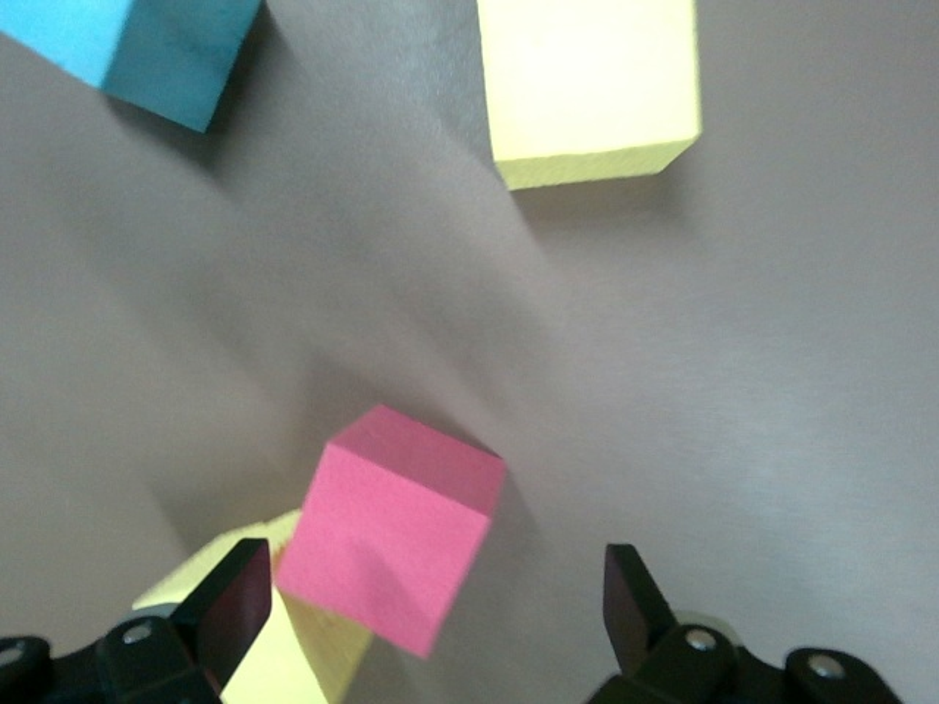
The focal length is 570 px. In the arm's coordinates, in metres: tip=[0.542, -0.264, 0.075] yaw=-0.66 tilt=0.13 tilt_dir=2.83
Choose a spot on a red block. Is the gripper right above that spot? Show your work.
Red block: pixel (391, 521)
Spot straight below the gripper: (451, 536)
Error right in the image: about -0.021 m
Error up in the image: about 0.005 m
Image right, in the arm's axes = (cos(yaw), sin(yaw)) = (cos(-0.66), sin(-0.66)) = (0.790, -0.613)
Image up, in the arm's axes = (-sin(yaw), cos(yaw)) = (0.613, 0.790)
Move = error right * image right + error up * image up = -0.021 * (0.790, -0.613) + 0.005 * (0.613, 0.790) = (-0.014, 0.017) m
Goal = tip + move = (0.542, -0.264) + (-0.014, 0.017) = (0.528, -0.247) m
Length of the move = sqrt((-0.014)^2 + 0.017^2) = 0.022 m
Lined up (within 0.02 m)? 0.022 >= 0.02, so no
